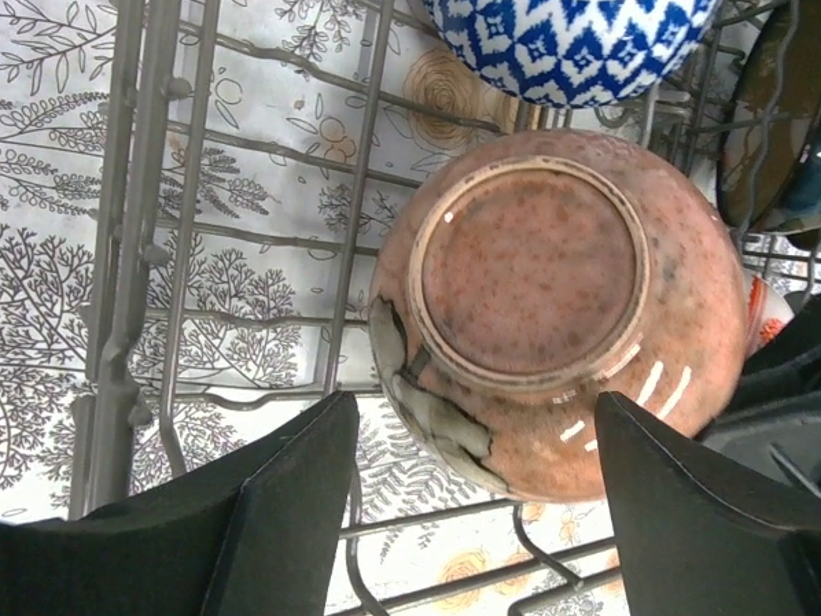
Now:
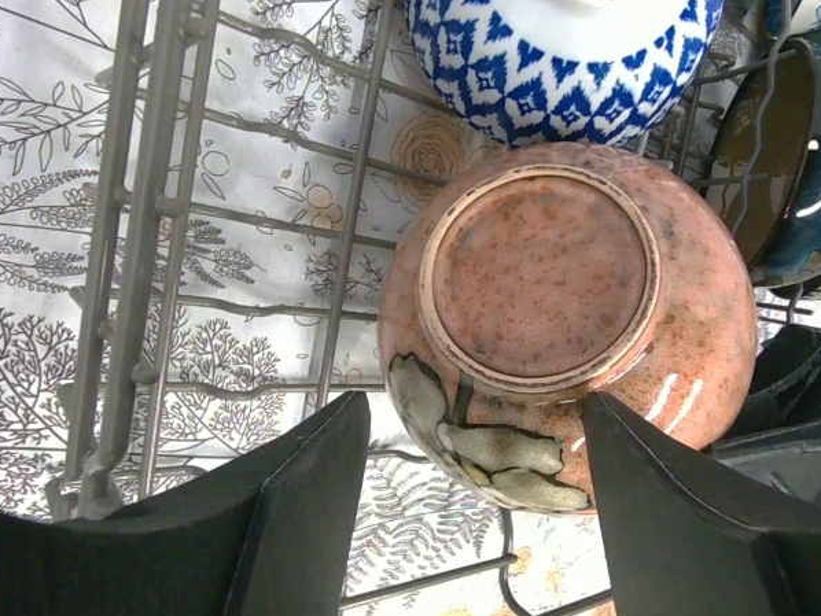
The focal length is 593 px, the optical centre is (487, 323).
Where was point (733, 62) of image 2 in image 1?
[756, 4]
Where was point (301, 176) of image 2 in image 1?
[314, 107]
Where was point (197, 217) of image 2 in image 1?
[211, 145]
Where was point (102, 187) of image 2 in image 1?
[112, 117]
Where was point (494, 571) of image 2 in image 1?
[510, 512]
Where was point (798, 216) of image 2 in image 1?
[819, 156]
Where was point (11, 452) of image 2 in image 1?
[37, 370]
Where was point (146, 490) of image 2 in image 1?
[166, 415]
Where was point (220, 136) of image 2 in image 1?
[233, 63]
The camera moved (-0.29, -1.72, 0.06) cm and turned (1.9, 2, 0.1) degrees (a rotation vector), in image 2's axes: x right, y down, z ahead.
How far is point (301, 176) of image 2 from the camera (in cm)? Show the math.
In image 1: (314, 107)
Lens distortion: small
With the camera's turn undone = (314, 107) rotated by (-1.9, -2, -0.1) degrees = (293, 127)
Disparity in y = 127 − 176 = -49 px
Pixels from centre = 127 − 323 = -196 px
Depth = (focal length × move down − pixels from centre × move ahead) / disparity = (593 × (-1.72) − (-196) × 0.06) / (-49) = (-1019.96 − (-11.76)) / (-49) = -1008.2 / (-49) = 20.6 cm
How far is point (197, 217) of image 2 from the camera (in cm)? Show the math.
In image 1: (211, 145)
Lens distortion: small
With the camera's turn undone = (211, 145) rotated by (-1.9, -2, -0.1) degrees = (188, 164)
Disparity in y = 164 − 217 = -53 px
Pixels from centre = 164 − 323 = -159 px
Depth = (focal length × move down − pixels from centre × move ahead) / disparity = (593 × (-1.72) − (-159) × 0.06) / (-53) = (-1019.96 − (-9.54)) / (-53) = -1010.42 / (-53) = 19.1 cm
